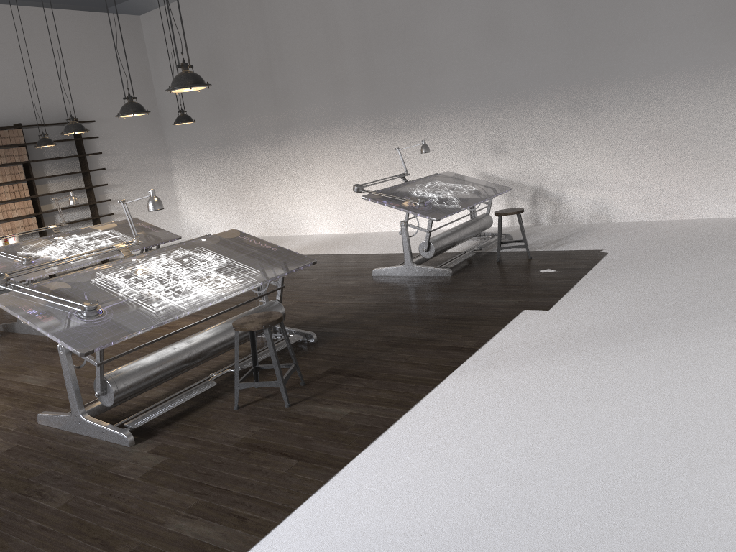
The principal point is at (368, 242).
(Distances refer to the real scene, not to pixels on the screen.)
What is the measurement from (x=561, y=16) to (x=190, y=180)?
24.5 feet

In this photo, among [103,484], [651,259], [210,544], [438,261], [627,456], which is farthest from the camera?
[438,261]

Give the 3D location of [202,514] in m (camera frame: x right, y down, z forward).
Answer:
(-0.74, 1.21, 2.84)

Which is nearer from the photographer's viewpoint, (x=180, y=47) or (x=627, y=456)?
(x=627, y=456)

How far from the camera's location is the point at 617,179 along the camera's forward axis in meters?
7.95

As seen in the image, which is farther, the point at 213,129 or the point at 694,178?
the point at 213,129

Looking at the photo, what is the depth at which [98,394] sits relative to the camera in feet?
12.4

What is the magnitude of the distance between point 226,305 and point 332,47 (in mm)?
4932

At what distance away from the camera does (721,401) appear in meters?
3.16

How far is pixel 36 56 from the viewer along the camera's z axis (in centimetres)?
1036

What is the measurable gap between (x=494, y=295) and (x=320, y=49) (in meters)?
5.89

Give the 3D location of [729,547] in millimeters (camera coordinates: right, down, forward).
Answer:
(1230, 1037, 2167)

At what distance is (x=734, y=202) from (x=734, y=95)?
1195 millimetres

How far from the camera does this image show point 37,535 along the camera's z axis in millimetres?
2864

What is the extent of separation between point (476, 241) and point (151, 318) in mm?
5093

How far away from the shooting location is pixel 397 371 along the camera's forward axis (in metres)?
4.16

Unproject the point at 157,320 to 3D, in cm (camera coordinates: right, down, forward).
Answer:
(-127, 47, 384)

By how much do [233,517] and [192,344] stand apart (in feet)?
5.64

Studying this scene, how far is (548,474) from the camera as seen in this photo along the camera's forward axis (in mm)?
2758

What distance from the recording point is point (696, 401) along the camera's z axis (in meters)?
3.20

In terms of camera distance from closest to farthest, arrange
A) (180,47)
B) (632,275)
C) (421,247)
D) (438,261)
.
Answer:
(632,275), (421,247), (438,261), (180,47)

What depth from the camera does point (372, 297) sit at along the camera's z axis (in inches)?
241

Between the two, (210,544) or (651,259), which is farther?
(651,259)
